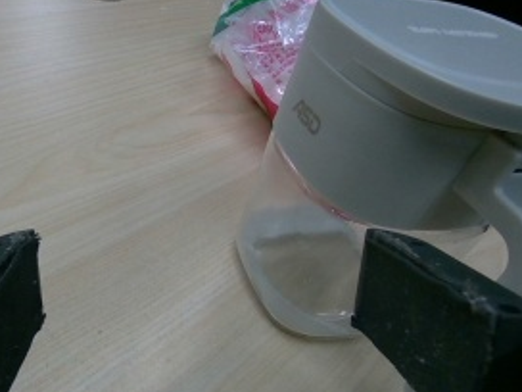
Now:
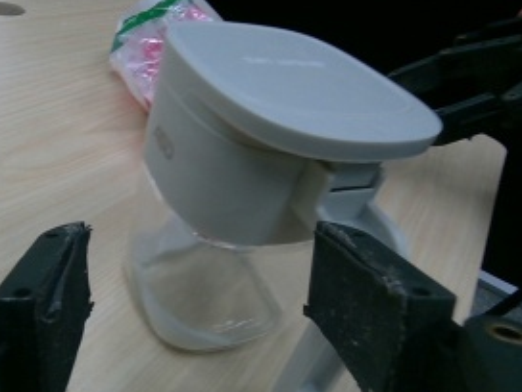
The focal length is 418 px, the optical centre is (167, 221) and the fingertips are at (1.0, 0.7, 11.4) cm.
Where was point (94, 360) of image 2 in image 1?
[208, 335]
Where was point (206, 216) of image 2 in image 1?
[352, 195]
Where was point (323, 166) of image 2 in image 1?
[507, 143]
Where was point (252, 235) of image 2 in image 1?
[401, 218]
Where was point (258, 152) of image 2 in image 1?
[429, 125]
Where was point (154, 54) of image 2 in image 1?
[262, 37]
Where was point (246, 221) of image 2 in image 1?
[397, 202]
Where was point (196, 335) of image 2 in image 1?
[312, 320]
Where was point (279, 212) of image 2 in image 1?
[439, 193]
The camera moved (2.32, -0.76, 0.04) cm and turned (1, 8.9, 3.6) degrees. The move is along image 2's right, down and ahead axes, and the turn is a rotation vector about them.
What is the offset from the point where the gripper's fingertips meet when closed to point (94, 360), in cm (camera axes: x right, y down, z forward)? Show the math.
Same point in image 1: (208, 335)
Lens distortion: small
Corrected for the turn = (208, 335) rotated by (-1, -8.9, -3.6) degrees = (150, 342)
Shift in x = 150 - 94 = 56 px
Pixels from centre = 150 - 167 = -17 px
Depth = (focal length * move right - pixels from centre * move ahead) / shift = (418 * 2.32 - (-17) * 0.04) / 56 = (969.76 - (-0.68)) / 56 = 970.44 / 56 = 17.3 cm
Right of the camera = (x - centre x) * depth / focal length = (94 - 167) * 17.3 / 418 = -3.0 cm
Down from the camera = (y - centre y) * depth / focal length = (360 - 221) * 17.3 / 418 = 5.8 cm
From the fingertips = (right, down, depth) - fingertips = (-3.0, 5.8, 17.3) - (1.0, 0.7, 11.4) = (-4.0, 5.1, 5.9) cm
Would the fingertips close on that exact spot? no
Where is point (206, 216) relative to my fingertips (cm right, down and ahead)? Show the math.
Same point in image 1: (352, 195)
Lens distortion: small
Corrected for the turn = (352, 195) rotated by (-1, -8.9, -3.6) degrees = (277, 195)
Shift in x = 277 - 206 = 71 px
Pixels from centre = 277 - 167 = 110 px
Depth = (focal length * move right - pixels from centre * move ahead) / shift = (418 * 2.32 - 110 * 0.04) / 71 = (969.76 - 4.4) / 71 = 965.36 / 71 = 13.6 cm
Right of the camera = (x - centre x) * depth / focal length = (206 - 167) * 13.6 / 418 = 1.3 cm
Down from the camera = (y - centre y) * depth / focal length = (216 - 221) * 13.6 / 418 = -0.2 cm
From the fingertips = (right, down, depth) - fingertips = (1.3, -0.2, 13.6) - (1.0, 0.7, 11.4) = (0.3, -0.9, 2.2) cm
Would the fingertips close on that exact spot? no
